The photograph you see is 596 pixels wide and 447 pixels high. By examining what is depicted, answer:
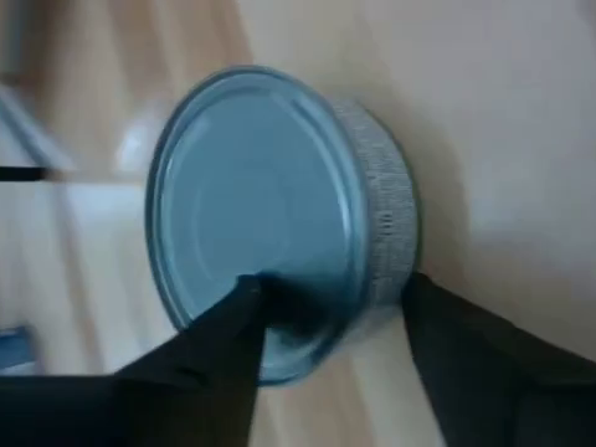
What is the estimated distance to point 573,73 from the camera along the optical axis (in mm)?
84

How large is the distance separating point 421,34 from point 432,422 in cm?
10.3

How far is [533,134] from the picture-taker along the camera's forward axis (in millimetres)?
89

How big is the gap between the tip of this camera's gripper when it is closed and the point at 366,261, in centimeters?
2.5

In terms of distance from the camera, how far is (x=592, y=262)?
0.275ft

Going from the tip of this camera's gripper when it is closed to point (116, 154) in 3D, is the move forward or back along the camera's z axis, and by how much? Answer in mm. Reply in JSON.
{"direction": "forward", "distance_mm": 96}

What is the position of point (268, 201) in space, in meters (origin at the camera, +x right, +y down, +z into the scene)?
(-0.007, -0.005, 0.102)

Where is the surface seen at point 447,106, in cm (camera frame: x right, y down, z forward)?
(3.7, -2.9, 10.1)

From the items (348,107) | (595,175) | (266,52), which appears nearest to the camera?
(595,175)

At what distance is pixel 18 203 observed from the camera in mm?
305

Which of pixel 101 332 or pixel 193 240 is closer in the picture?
pixel 193 240

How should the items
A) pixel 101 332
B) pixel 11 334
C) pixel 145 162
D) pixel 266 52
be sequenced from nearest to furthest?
1. pixel 266 52
2. pixel 145 162
3. pixel 101 332
4. pixel 11 334

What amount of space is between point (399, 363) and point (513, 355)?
53 mm

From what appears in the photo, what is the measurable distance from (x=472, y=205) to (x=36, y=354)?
0.327m

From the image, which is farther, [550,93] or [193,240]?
[193,240]

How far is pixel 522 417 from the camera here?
0.191 ft

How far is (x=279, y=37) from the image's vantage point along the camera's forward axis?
13.4 centimetres

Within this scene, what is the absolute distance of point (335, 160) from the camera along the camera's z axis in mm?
90

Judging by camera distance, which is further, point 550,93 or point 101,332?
point 101,332

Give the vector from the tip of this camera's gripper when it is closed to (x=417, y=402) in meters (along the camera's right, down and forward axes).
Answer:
(0.023, 0.029, 0.000)

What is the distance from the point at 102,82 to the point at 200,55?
3.23 inches

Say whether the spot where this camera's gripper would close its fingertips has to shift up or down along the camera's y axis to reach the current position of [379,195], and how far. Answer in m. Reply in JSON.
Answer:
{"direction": "up", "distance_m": 0.027}

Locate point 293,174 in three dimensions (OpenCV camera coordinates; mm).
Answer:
(-1, -12, 97)

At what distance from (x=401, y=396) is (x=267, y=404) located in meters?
0.055

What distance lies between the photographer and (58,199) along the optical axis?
25.5cm

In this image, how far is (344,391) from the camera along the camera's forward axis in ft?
0.408

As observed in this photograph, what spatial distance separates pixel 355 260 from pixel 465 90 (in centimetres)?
5.0
